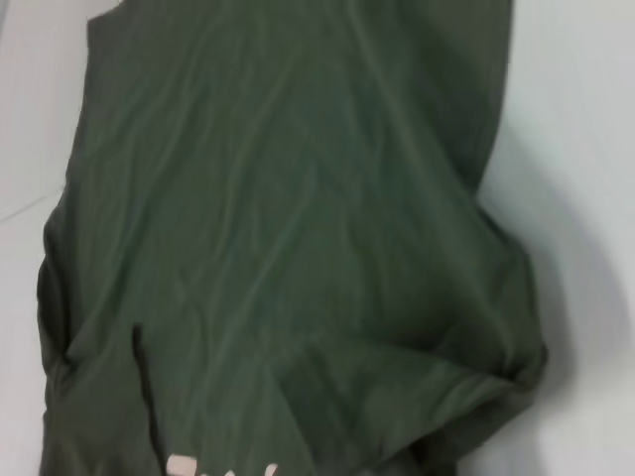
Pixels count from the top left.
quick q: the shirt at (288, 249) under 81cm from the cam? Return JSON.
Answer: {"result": true}
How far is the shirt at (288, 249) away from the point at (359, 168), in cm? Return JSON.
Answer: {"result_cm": 6.9}
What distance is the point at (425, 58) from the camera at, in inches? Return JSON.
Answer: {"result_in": 13.6}
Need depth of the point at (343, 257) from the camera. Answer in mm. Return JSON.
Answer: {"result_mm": 344}
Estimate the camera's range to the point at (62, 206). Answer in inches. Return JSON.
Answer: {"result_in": 24.0}
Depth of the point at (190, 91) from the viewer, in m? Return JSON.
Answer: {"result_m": 0.520}
